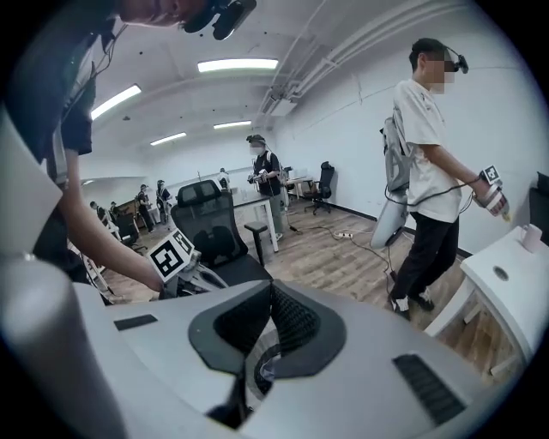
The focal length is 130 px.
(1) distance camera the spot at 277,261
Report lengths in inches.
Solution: 60.5 inches
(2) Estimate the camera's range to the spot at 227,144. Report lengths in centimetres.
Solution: 466.5 centimetres
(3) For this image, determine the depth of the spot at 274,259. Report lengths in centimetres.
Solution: 159.7 centimetres
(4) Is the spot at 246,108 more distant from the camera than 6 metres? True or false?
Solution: False
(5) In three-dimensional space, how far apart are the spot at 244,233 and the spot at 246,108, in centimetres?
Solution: 431.9 centimetres
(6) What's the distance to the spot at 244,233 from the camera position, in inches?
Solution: 96.3 inches
